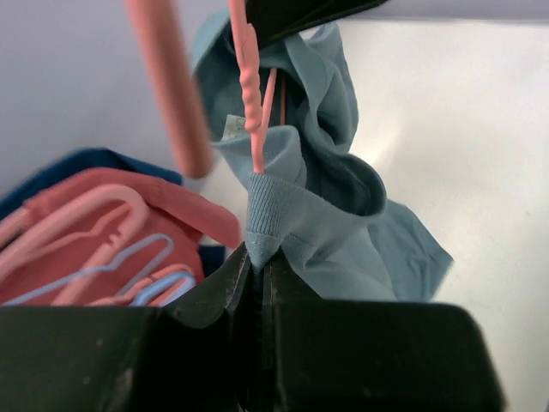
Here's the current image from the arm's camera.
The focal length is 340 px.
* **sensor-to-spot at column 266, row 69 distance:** 17.4 cm.
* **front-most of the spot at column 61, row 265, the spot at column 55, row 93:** The spot at column 61, row 265.
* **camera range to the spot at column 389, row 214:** 55.3 cm.
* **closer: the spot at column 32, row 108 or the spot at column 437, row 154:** The spot at column 32, row 108.
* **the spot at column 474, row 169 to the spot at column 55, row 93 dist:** 69.2 cm.
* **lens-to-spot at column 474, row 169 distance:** 55.6 cm.
